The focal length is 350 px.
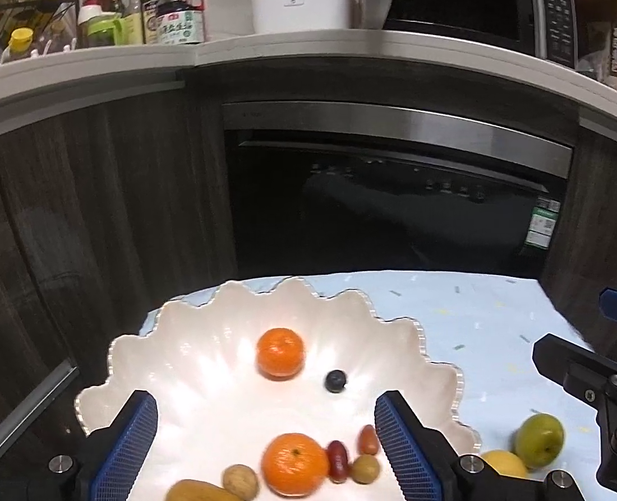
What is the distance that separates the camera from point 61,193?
338 mm

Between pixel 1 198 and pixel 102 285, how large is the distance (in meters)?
0.205

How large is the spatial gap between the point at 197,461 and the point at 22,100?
1.343 feet

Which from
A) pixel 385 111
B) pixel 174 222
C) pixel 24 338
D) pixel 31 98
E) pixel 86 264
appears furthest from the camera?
pixel 174 222

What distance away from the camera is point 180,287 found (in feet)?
2.014

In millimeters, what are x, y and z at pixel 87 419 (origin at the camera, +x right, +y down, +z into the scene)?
(-152, 113, 181)

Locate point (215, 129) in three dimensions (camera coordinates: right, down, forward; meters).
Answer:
(-0.162, -0.225, 0.586)

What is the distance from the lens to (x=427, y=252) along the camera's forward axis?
1.870 ft

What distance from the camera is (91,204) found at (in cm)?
38.8

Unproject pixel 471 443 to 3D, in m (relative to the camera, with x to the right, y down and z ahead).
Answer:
(0.111, 0.119, 0.181)

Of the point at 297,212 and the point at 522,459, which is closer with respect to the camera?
the point at 522,459

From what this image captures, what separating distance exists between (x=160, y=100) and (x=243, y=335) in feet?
1.322

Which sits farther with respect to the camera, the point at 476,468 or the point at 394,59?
the point at 394,59

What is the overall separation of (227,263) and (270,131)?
29.8 cm

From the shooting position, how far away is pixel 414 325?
11.09 inches

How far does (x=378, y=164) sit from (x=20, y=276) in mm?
521

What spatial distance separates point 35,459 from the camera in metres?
0.293

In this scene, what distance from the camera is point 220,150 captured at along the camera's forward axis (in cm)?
60.3

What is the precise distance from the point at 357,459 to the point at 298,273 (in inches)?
19.05

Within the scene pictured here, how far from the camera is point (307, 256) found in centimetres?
65.7

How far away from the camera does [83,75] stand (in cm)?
31.1

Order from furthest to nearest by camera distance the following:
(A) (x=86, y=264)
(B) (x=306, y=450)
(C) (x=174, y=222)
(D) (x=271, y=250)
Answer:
1. (D) (x=271, y=250)
2. (C) (x=174, y=222)
3. (A) (x=86, y=264)
4. (B) (x=306, y=450)

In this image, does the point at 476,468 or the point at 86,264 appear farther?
the point at 86,264
